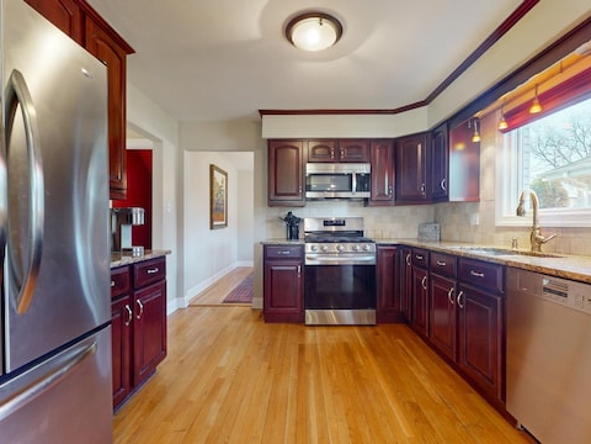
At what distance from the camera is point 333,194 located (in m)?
3.69

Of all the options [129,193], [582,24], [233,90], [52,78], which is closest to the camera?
[52,78]

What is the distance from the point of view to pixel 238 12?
6.46 feet

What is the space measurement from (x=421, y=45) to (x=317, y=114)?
1547 millimetres

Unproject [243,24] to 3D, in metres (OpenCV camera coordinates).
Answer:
(-0.34, -1.29, 2.08)

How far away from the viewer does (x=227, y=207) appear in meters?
6.79

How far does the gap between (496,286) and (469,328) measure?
0.43 metres

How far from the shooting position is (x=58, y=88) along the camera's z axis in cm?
97

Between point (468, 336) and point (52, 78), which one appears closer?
point (52, 78)

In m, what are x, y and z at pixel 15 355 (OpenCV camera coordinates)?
(-0.72, 0.34, 0.82)

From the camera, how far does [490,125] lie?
2.88 meters

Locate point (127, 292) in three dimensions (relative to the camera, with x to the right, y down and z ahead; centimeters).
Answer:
(-99, 42, 188)

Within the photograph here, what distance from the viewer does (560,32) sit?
1673 mm

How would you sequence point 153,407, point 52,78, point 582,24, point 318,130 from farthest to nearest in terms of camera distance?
point 318,130 → point 153,407 → point 582,24 → point 52,78

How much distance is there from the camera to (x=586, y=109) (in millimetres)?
2020

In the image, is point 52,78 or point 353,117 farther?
point 353,117

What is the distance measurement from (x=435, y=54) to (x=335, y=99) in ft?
3.65

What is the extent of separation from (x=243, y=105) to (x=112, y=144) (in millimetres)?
1816

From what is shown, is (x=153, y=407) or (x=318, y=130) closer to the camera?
(x=153, y=407)

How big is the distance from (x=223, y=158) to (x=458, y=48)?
188 inches

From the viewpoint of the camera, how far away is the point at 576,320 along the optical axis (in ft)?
4.32

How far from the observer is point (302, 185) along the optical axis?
3.73 meters

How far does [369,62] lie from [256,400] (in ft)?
8.58
